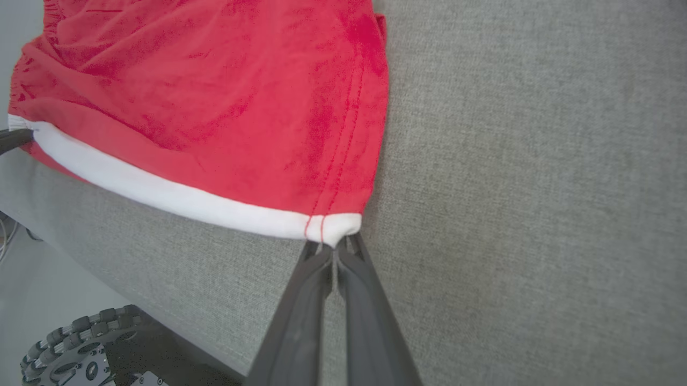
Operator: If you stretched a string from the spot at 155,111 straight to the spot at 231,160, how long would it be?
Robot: 0.068 metres
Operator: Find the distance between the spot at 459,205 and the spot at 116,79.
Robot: 0.231 metres
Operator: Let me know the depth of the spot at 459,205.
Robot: 0.099 metres
